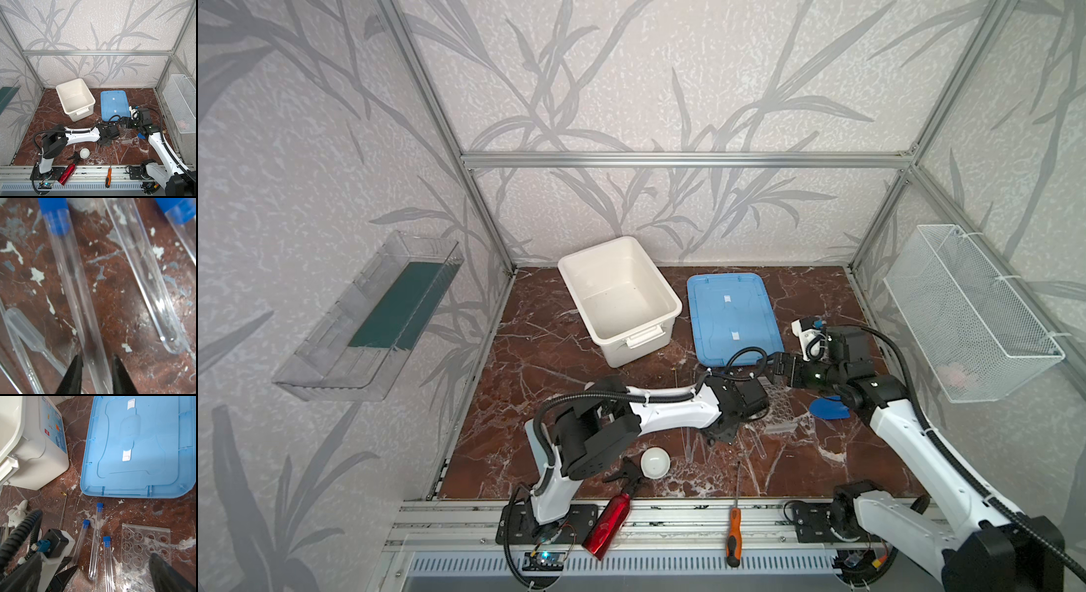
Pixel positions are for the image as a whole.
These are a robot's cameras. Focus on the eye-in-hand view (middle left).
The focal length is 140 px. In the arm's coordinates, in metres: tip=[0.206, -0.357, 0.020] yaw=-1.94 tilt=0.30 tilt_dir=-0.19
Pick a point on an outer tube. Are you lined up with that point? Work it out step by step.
Outer tube: at (67, 265)
Going straight down, the gripper lands at: (96, 353)
Offset right in the image ≈ -0.020 m
Offset up in the image ≈ 0.063 m
Image right, in the arm's axes = (cos(yaw), sin(yaw)) = (cos(-1.94), sin(-1.94)) = (-0.361, -0.933)
Image up, in the arm's axes = (-sin(yaw), cos(yaw)) = (0.933, -0.361)
Move = offset right * image right + offset up * image up = -0.020 * (-0.361, -0.933) + 0.063 * (0.933, -0.361) = (0.066, -0.004) m
Goal = tip + move = (0.206, -0.357) + (0.066, -0.004) = (0.272, -0.361) m
Distance to move = sqrt(0.066^2 + (-0.004)^2) = 0.066 m
Lined up (within 0.02 m)? 0.066 >= 0.02, so no
